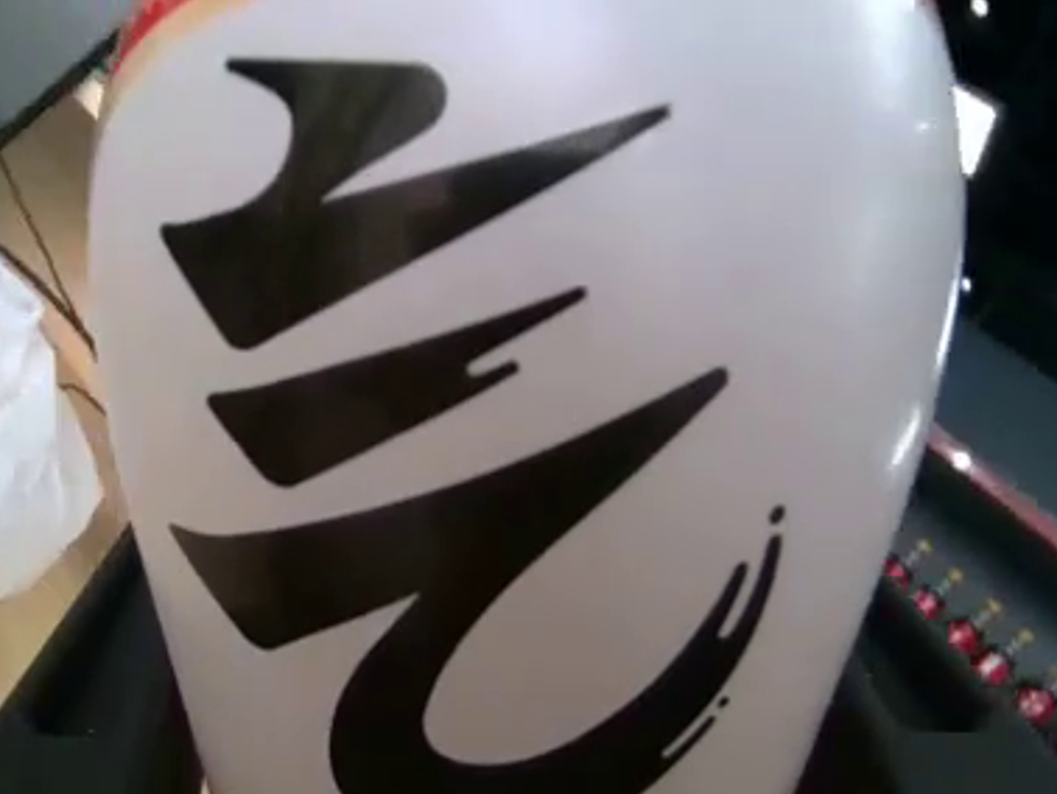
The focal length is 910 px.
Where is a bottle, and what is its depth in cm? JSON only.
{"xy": [501, 264], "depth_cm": 5.6}
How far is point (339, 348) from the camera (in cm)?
5.9
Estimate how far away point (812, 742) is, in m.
0.082
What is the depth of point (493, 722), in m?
0.069
